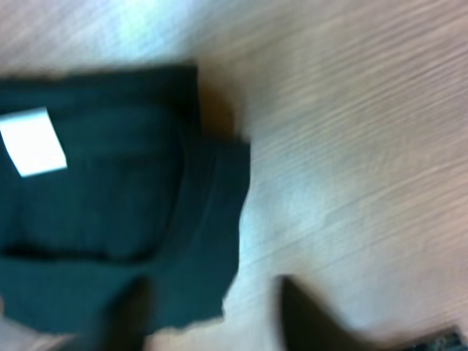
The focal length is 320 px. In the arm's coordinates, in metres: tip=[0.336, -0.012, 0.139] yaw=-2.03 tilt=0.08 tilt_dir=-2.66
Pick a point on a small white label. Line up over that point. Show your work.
Small white label: pixel (26, 130)
Spot straight below the gripper: (202, 134)
Offset right in the picture ≈ -0.116 m
Offset up in the picture ≈ 0.005 m
Picture right, in the arm's axes = (cos(yaw), sin(yaw)) = (cos(-2.03), sin(-2.03)) = (-0.443, -0.896)
Picture up, in the arm's axes = (-sin(yaw), cos(yaw)) = (0.896, -0.443)
Move = offset right × picture right + offset up × picture up = -0.116 × (-0.443, -0.896) + 0.005 × (0.896, -0.443) = (0.056, 0.102) m
New position = tip + move = (0.336, -0.012) + (0.056, 0.102) = (0.392, 0.090) m
Length of the move = √(0.056² + 0.102²) = 0.116 m
Lined up before moving (within 0.02 m)? 0.116 ≥ 0.02, so no
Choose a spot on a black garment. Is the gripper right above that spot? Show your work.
Black garment: pixel (124, 217)
Spot straight below the gripper: (202, 134)
Offset right in the picture ≈ -0.058 m
Offset up in the picture ≈ -0.061 m
Picture right, in the arm's axes = (cos(yaw), sin(yaw)) = (cos(-2.03), sin(-2.03)) = (-0.443, -0.896)
Picture up, in the arm's axes = (-sin(yaw), cos(yaw)) = (0.896, -0.443)
Move = offset right × picture right + offset up × picture up = -0.058 × (-0.443, -0.896) + (-0.061) × (0.896, -0.443) = (-0.029, 0.079) m
New position = tip + move = (0.336, -0.012) + (-0.029, 0.079) = (0.307, 0.067) m
Length of the move = √((-0.029)² + 0.079²) = 0.084 m
Lined up (within 0.02 m)? 0.084 ≥ 0.02, so no
